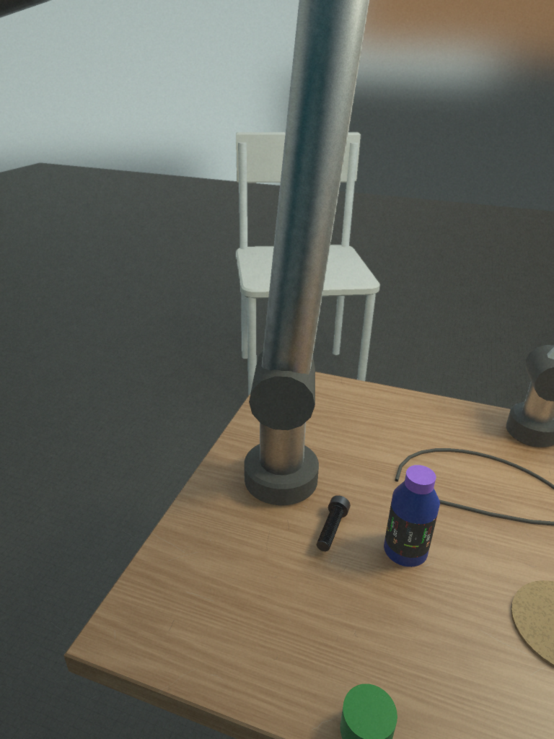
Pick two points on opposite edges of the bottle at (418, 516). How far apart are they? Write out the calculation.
Physical span: about 4.7 cm
Edges: (390, 511), (436, 520)
Span in pixels = sqrt((436 - 390)^2 + (520 - 511)^2) = 47 px
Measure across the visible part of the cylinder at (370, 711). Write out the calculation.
Physical span: about 4.4 cm
Edges: (342, 711), (396, 711)
Span in pixels = 396 - 342 = 54 px
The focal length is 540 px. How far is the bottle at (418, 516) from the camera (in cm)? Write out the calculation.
Depth = focal length * physical span / span in pixels = 540 * 4.7 / 47 = 54.0 cm
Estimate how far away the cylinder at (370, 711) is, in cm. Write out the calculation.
Depth = focal length * physical span / span in pixels = 540 * 4.4 / 54 = 44.0 cm
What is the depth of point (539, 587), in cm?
56.4
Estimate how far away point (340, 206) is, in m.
4.350
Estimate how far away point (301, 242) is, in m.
0.508
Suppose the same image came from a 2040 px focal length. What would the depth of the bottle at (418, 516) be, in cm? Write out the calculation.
Depth = focal length * physical span / span in pixels = 2040 * 4.7 / 47 = 204.0 cm
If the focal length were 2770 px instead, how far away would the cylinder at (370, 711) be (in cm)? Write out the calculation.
Depth = focal length * physical span / span in pixels = 2770 * 4.4 / 54 = 225.7 cm
